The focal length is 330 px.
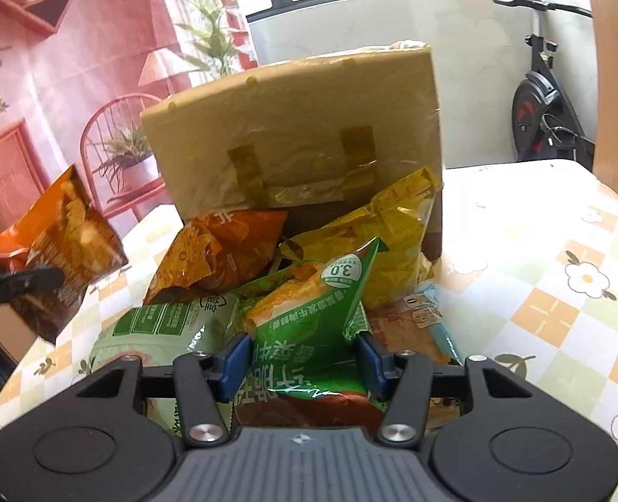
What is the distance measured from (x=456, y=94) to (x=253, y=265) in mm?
1642

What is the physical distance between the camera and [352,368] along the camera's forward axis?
125mm

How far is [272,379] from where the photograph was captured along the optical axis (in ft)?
0.39

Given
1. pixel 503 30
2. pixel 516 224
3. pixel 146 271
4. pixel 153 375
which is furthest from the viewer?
pixel 503 30

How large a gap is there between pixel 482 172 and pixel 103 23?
1223mm

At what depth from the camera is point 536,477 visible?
0.04 meters

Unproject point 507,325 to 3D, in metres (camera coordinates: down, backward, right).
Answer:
(0.062, -0.239, 0.171)

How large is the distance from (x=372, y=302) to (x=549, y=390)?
160 mm

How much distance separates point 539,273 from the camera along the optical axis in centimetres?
27.2

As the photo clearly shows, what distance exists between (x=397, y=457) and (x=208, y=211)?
0.34 m

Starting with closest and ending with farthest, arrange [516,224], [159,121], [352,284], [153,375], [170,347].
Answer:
[153,375]
[352,284]
[170,347]
[159,121]
[516,224]

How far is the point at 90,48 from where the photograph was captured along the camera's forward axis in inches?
29.67

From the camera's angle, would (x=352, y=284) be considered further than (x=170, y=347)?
No

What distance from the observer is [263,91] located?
0.26 meters

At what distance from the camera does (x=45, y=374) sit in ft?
1.02

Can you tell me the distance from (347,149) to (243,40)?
1.34 metres

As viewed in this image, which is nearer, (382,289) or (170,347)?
(170,347)

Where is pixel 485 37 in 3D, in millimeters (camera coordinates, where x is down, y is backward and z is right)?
(-1089, -1221, 901)

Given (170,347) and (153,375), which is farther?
(170,347)

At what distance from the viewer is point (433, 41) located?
1310 mm

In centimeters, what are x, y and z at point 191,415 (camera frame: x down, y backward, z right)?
(3.5, -6.1, -2.5)

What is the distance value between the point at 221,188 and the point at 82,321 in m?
0.30

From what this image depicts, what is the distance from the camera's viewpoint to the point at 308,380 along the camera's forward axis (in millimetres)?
120
